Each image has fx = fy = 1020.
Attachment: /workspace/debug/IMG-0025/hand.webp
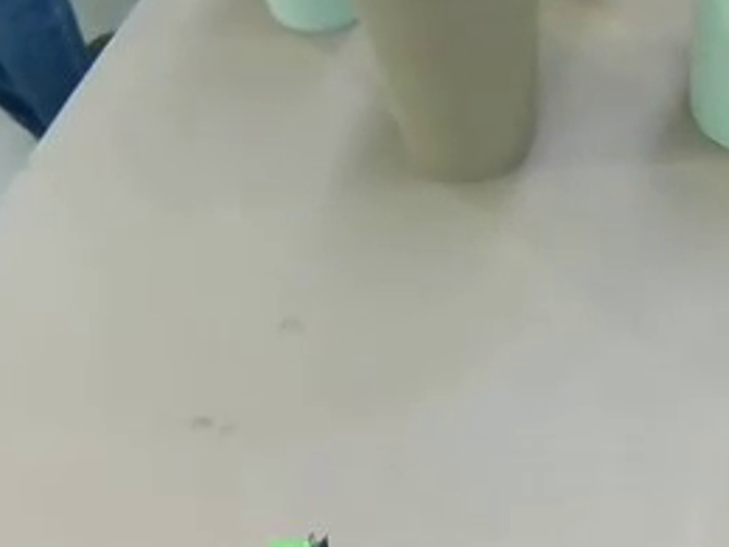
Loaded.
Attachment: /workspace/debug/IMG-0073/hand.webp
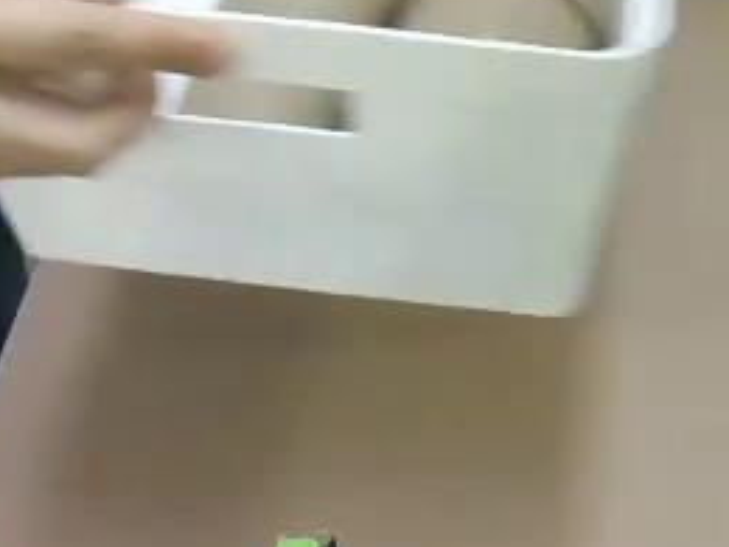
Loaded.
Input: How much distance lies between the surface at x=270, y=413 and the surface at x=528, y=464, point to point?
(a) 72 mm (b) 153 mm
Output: (b) 153 mm
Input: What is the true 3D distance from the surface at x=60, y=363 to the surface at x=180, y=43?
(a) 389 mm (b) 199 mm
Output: (a) 389 mm
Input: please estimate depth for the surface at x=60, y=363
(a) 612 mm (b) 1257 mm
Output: (a) 612 mm
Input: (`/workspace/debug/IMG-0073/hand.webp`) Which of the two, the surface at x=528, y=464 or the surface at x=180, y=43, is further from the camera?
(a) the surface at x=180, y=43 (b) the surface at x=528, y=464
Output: (b) the surface at x=528, y=464
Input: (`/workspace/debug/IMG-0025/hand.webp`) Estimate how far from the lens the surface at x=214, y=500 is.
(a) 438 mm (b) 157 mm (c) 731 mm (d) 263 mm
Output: (a) 438 mm
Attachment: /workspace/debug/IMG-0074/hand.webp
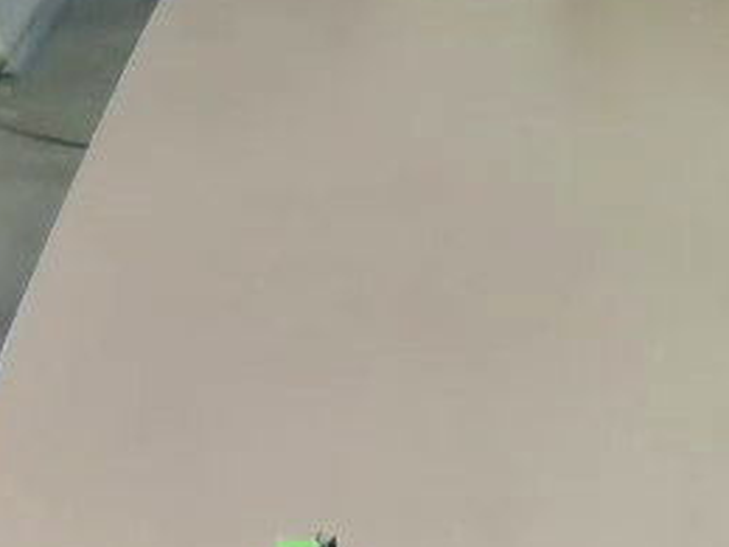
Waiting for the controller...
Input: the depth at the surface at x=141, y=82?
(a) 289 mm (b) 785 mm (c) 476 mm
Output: (b) 785 mm
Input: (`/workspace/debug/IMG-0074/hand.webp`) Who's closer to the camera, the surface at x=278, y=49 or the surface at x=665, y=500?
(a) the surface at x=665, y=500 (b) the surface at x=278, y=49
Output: (a) the surface at x=665, y=500
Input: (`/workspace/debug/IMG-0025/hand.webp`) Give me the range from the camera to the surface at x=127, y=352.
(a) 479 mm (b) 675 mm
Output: (a) 479 mm
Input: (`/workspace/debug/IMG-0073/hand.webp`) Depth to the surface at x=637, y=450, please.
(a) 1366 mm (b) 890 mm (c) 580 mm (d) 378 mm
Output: (c) 580 mm
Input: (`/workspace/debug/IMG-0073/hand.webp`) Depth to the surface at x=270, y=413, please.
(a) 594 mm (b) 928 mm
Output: (a) 594 mm
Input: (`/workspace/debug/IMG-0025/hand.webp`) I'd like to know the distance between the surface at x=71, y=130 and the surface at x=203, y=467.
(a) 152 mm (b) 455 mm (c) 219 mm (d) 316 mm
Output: (c) 219 mm
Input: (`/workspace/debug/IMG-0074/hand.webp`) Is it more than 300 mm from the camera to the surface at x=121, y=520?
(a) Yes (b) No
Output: (a) Yes
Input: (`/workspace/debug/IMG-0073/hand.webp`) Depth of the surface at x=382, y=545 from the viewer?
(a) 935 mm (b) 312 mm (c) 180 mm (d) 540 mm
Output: (d) 540 mm
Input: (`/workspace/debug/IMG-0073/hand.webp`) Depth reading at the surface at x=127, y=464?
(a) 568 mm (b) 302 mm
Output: (a) 568 mm
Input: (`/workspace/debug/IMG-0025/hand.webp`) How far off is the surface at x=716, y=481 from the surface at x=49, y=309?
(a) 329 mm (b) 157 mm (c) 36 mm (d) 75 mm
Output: (a) 329 mm
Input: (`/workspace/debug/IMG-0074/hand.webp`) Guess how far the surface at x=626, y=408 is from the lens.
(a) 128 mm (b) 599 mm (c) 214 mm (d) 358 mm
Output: (b) 599 mm
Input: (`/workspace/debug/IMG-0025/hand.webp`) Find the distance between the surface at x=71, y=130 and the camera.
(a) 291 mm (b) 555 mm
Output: (b) 555 mm
